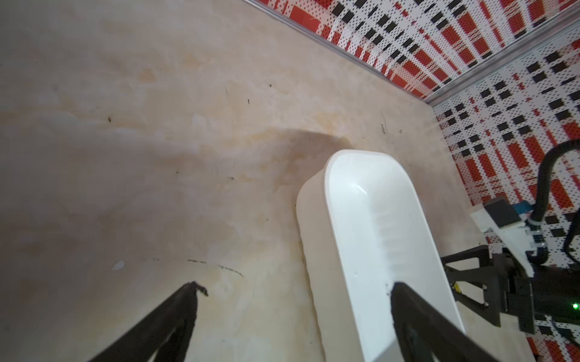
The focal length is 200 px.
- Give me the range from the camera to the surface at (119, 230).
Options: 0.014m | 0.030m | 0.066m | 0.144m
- 0.144m
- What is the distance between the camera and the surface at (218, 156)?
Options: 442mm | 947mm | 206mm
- 206mm
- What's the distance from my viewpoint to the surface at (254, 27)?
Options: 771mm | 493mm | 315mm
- 315mm
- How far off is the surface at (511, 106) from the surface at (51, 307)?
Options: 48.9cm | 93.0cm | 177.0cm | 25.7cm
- 93.0cm
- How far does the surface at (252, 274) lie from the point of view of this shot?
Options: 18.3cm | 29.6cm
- 18.3cm
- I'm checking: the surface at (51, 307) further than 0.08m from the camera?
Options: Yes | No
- Yes
